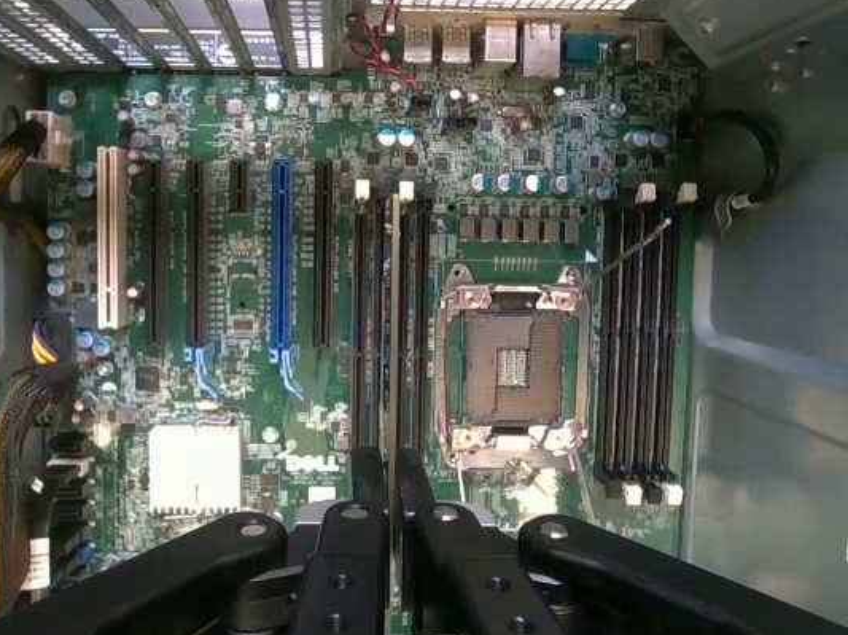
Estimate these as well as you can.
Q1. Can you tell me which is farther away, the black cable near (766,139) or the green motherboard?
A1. the green motherboard

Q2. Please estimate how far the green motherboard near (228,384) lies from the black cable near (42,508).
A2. 3.9 inches

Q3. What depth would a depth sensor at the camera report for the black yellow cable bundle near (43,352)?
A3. 10.8 inches

